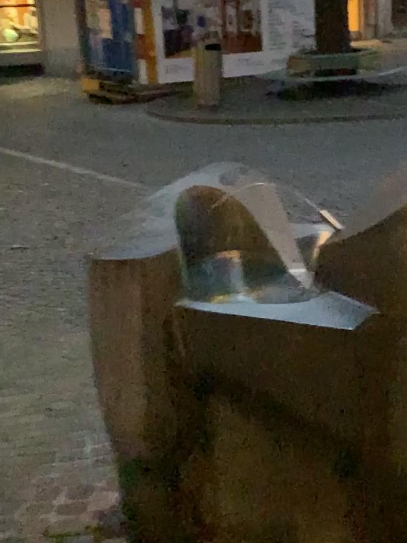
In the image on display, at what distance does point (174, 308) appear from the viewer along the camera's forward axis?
2743 mm

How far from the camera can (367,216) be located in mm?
2653

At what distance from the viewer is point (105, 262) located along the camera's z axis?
9.06ft

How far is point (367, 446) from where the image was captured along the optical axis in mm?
2620

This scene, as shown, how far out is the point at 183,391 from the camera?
2.83m

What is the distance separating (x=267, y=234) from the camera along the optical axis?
10.2 feet

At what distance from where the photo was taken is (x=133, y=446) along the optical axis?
9.42 feet

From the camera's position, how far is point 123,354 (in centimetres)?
278
